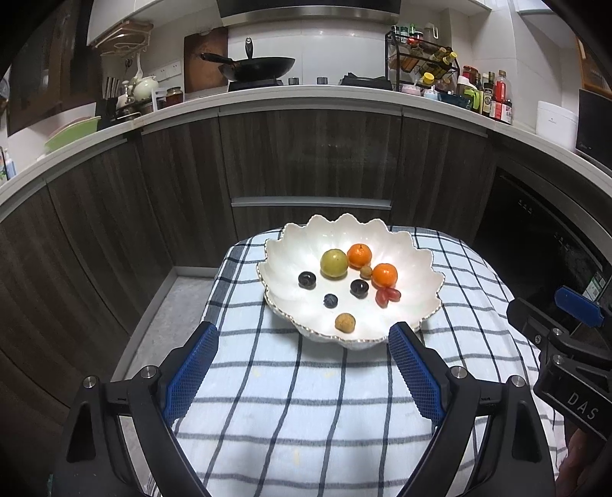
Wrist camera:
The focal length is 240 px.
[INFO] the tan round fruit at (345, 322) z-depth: 30.6 centimeters.
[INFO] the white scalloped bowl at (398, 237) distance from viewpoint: 41.5 centimeters.
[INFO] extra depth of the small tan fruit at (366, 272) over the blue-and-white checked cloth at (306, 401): 14.7 centimeters.
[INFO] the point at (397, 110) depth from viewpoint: 58.3 centimeters.
